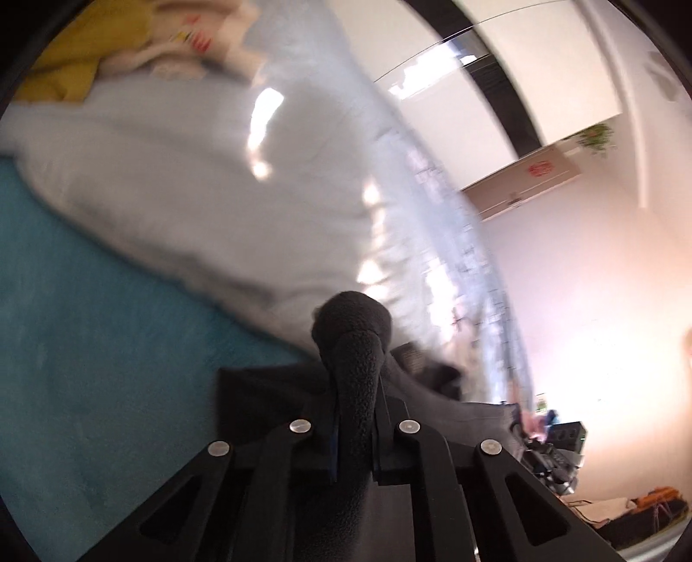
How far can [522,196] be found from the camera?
2416mm

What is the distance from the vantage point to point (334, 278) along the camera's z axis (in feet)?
0.780

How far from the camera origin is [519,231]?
2.355 m

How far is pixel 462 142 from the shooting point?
1.441m

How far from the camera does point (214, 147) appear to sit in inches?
7.10

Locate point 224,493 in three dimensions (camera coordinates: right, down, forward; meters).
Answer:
(-0.032, 0.049, 0.050)

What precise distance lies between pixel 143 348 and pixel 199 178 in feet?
0.417

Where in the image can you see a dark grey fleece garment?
[264, 394]

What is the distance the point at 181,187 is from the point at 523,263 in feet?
9.114

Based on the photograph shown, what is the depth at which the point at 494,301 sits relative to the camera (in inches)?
33.29

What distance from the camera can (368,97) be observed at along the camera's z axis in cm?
70.9

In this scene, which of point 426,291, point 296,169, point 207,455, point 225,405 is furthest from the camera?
point 426,291

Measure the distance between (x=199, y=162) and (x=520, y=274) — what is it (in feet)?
8.850

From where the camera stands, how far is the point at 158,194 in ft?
0.425

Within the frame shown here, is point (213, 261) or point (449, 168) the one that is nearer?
point (213, 261)

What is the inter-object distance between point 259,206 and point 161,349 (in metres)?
0.134

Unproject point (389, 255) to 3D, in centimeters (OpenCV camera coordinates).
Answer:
(5.1, -6.4, 34.0)

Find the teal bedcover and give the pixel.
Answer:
(100, 346)

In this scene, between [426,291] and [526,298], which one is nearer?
[426,291]
